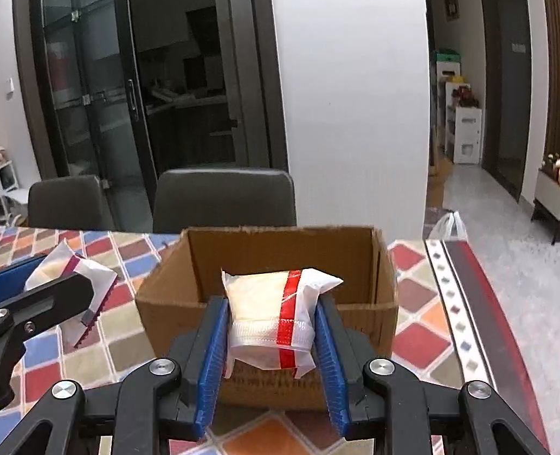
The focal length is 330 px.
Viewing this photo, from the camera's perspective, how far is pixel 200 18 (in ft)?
9.689

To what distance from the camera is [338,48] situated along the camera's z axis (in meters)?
1.115

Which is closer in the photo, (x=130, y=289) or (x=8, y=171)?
(x=130, y=289)

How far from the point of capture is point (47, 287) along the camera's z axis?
4.24 inches

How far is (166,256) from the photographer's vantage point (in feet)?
1.136

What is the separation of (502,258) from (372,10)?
1.498 metres

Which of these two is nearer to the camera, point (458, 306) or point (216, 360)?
point (216, 360)

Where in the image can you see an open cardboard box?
(168, 301)

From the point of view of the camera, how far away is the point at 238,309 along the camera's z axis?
0.111m

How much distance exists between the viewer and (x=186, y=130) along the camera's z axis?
11.088ft

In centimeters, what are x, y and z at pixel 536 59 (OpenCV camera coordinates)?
(180.1, -113.5, 158.3)

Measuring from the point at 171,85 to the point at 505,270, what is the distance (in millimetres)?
3586

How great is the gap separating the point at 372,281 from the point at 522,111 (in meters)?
2.699

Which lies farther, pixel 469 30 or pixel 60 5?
pixel 469 30

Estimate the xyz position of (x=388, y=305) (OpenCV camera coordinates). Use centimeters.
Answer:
(8.3, 6.0, 24.2)

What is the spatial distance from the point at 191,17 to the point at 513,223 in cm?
353.5

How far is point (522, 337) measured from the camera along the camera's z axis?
1.118 meters

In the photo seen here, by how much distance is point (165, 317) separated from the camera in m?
0.274
